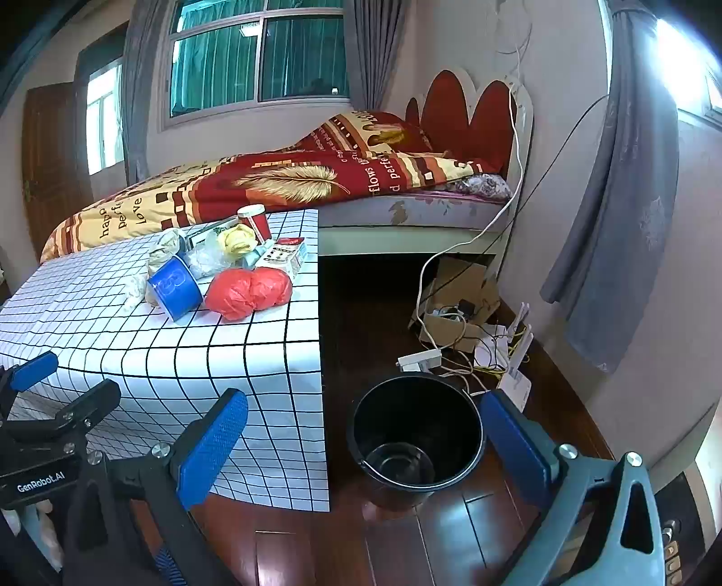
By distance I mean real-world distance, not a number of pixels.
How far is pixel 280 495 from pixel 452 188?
985 mm

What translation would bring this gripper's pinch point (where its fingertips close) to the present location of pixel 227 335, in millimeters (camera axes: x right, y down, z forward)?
(-161, -8, 166)

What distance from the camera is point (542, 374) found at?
79.0cm

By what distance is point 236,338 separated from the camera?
0.959ft

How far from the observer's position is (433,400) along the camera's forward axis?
537 mm

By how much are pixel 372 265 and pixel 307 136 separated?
1.14 m

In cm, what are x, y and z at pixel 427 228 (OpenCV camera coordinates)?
(20.8, -27.2, 87.2)

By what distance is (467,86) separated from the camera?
936mm

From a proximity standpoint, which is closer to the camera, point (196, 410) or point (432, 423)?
point (196, 410)

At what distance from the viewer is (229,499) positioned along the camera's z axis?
1.564 ft

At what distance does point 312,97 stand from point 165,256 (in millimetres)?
2126

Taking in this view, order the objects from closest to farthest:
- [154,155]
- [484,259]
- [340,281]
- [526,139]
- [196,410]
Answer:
[196,410]
[526,139]
[484,259]
[340,281]
[154,155]

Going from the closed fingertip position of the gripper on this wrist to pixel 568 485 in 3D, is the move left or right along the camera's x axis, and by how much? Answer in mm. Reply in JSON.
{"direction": "right", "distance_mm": 55}

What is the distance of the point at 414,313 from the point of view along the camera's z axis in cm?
99.8

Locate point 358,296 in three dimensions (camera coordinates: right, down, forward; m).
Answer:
(-0.026, -0.061, 1.170)

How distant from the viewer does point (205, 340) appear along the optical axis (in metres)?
0.29

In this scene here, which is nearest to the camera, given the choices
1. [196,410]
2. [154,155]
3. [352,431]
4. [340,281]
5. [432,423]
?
[196,410]

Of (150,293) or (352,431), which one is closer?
(150,293)

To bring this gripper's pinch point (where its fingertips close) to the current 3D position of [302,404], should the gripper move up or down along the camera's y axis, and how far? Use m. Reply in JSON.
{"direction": "down", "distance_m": 0.082}

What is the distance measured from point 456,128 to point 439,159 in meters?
0.53

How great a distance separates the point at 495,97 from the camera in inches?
29.94

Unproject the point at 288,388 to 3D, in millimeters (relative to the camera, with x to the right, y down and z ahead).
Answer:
(-90, 93, 312)

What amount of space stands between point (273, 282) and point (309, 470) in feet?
1.16

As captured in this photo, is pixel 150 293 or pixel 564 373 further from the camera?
pixel 564 373

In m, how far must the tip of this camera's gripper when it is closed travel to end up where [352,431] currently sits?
0.33

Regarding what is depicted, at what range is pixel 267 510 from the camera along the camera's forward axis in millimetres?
474

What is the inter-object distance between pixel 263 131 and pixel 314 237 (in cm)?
184.3
